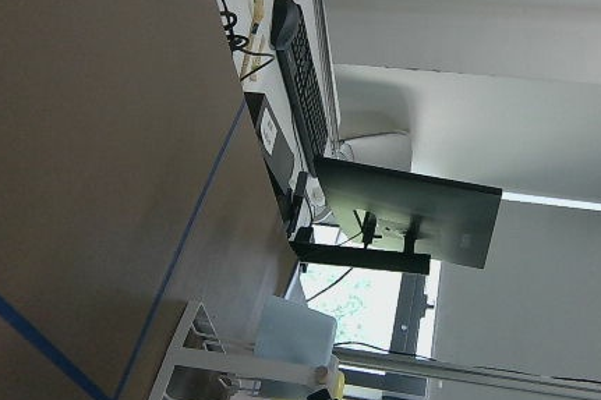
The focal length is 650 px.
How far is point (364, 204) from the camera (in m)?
1.199
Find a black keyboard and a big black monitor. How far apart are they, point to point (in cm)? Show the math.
Black keyboard: pixel (287, 24), depth ≈ 122.9 cm
Big black monitor: pixel (417, 216), depth ≈ 119.8 cm
Gap in the image plane ≈ 43.6 cm
Depth gap = 122.9 - 119.8 = 3.1 cm
Total distance = sqrt(gap in the image plane^2 + depth gap^2) = sqrt(43.6^2 + 3.1^2) = 43.7 cm
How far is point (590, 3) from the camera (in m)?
2.466
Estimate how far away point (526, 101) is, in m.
2.467
